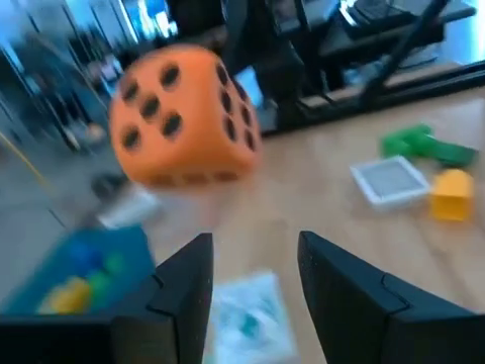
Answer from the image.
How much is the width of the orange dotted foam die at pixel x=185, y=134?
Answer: approximately 10.2 cm
